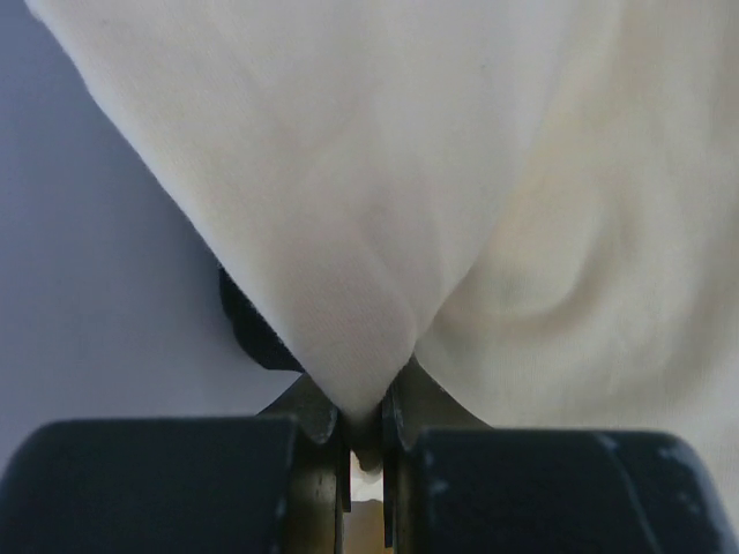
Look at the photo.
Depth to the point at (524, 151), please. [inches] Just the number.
7.5
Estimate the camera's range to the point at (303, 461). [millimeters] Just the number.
38
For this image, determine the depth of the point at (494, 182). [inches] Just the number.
7.5
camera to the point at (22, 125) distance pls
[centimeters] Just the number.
15.5
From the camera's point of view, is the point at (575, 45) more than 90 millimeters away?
yes
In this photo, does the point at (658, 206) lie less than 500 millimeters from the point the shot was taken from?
yes
